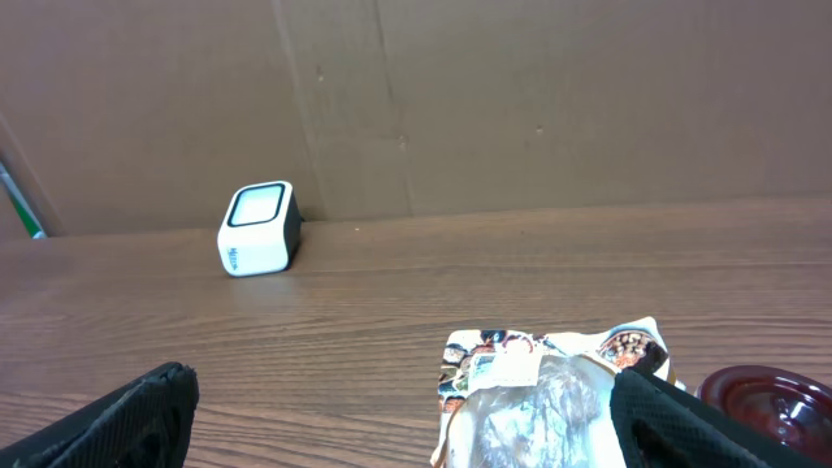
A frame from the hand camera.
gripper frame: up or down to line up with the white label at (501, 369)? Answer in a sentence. In the tool frame, the vertical direction toward the white label at (501, 369) is down.
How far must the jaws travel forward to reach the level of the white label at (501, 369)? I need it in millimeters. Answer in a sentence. The approach-axis offset between the TCP and the white label at (501, 369) is 144 mm.
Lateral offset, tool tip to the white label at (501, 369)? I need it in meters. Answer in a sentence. The left/right gap between the gripper fingers and the white label at (501, 369) measures 0.058 m right.
